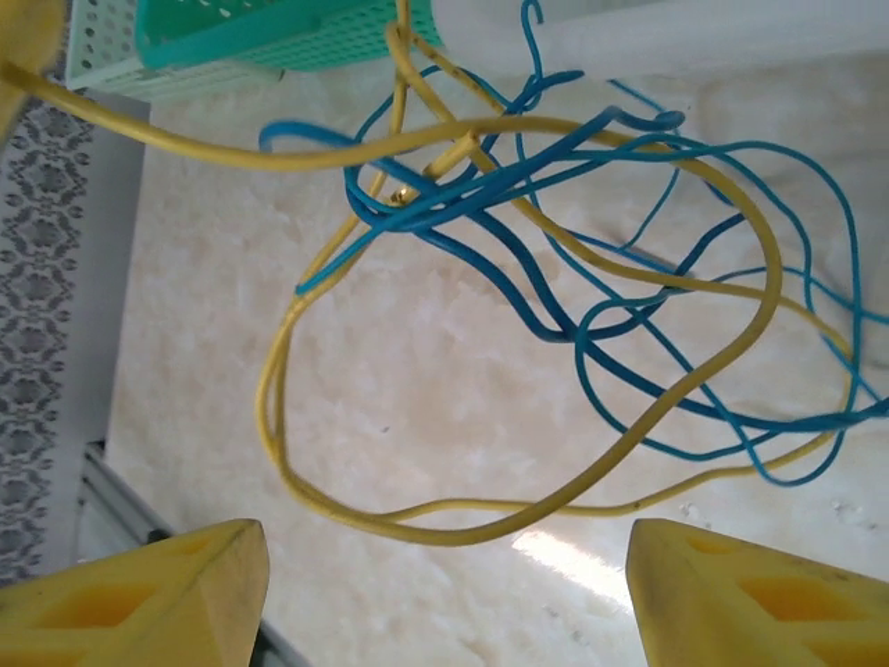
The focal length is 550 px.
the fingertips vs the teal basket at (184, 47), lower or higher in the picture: lower
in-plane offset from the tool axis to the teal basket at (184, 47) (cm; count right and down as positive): -14.3, -8.7
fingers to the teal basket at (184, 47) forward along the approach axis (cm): 26.9
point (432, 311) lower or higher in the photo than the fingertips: higher
